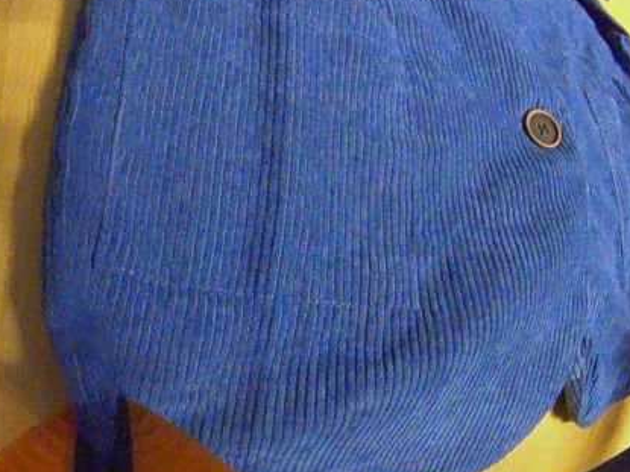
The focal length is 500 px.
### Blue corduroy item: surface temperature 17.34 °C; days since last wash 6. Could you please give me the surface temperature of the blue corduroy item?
17.34 °C

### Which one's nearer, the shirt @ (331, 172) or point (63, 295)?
Point (63, 295)

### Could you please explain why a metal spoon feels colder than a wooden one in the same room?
Metal conducts heat away from your hand faster than wood does.

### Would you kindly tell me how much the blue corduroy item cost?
I'm afraid the photo can't tell us what it cost.

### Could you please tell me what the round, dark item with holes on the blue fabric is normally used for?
Fastening clothing

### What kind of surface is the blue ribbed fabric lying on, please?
A light wooden-looking surface

